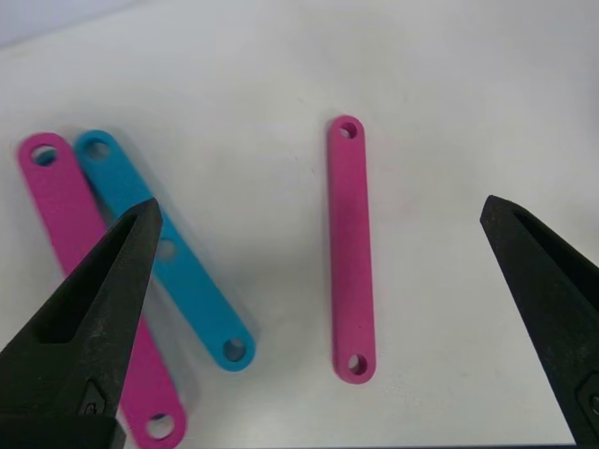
If the image were rotated 180 degrees, which side of the blue bar at (169, 255) would the lone pink bar at (351, 249) be on, left or right? Left
When swapping the blue bar at (169, 255) and the lone pink bar at (351, 249), which object travels toward the left of the frame: the blue bar at (169, 255) or the lone pink bar at (351, 249)? The lone pink bar
